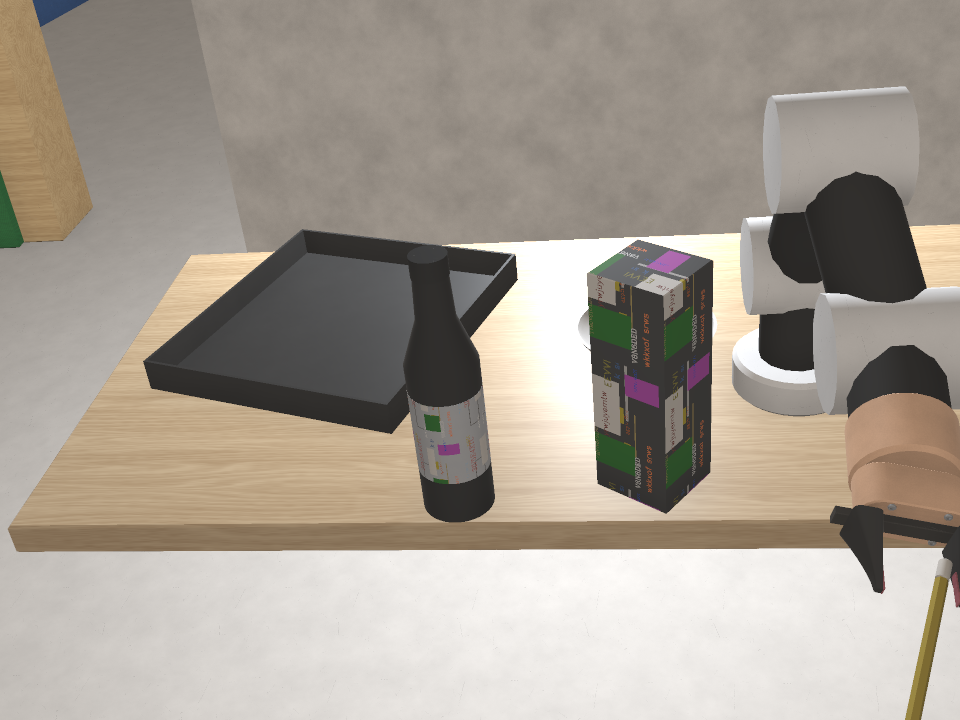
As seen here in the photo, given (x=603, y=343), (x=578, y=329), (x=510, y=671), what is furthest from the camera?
(x=510, y=671)

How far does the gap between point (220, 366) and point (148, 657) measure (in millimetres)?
734

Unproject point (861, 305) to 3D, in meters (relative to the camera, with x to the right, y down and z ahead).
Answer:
(0.258, -0.037, 0.789)

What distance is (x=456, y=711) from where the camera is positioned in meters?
1.60

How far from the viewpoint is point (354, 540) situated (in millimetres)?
976

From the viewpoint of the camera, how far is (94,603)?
1.85 metres

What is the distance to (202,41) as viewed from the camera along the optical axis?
151.8 cm

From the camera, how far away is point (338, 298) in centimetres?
129.8

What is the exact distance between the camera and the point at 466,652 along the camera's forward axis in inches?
66.47

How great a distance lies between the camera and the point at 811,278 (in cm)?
96.6

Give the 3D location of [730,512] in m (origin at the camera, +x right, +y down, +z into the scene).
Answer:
(0.201, 0.122, 0.934)

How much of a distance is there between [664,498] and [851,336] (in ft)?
0.73

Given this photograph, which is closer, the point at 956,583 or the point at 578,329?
the point at 956,583

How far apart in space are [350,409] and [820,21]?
0.79m

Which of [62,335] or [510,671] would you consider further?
[62,335]

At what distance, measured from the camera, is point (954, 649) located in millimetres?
1608

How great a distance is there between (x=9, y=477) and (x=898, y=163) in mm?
1829
